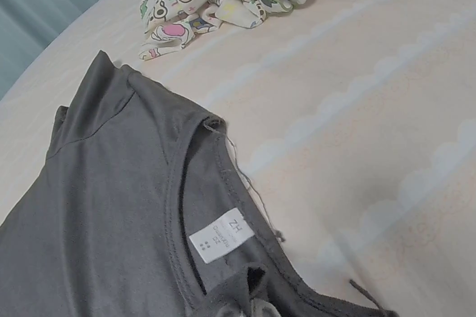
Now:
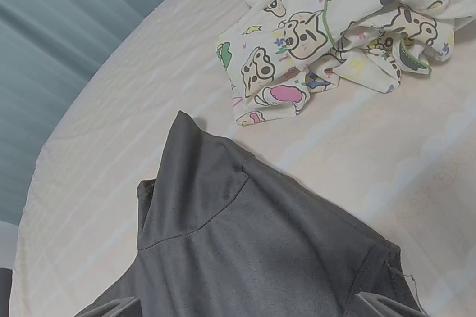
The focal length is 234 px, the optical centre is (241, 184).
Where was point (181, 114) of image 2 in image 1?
[101, 52]
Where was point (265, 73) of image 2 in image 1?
[159, 14]
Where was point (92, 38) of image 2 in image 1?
[55, 8]
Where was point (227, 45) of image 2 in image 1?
[146, 1]
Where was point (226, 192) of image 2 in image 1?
[117, 105]
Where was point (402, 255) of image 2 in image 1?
[228, 129]
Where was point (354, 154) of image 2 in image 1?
[211, 67]
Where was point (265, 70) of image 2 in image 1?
[159, 12]
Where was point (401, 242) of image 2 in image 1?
[230, 119]
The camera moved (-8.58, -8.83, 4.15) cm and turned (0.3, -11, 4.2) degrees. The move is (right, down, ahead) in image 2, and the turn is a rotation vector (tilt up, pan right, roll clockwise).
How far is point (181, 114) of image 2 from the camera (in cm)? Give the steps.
Same point in image 1: (101, 52)
Lens distortion: too large to triangulate
Depth ≈ 26.9 cm
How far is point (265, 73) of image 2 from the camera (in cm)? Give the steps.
Same point in image 1: (159, 14)
Lens distortion: too large to triangulate
Depth ≈ 20.1 cm
